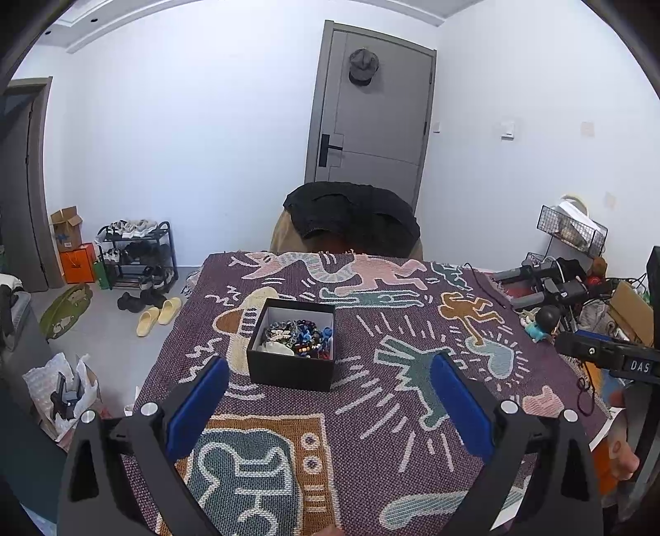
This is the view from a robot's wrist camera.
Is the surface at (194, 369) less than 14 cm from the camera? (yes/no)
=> No
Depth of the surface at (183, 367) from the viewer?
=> About 29.6 cm
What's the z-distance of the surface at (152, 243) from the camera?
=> About 151.8 cm
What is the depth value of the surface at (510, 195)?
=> About 95.1 cm
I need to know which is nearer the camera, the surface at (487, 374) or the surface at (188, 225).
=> The surface at (487, 374)
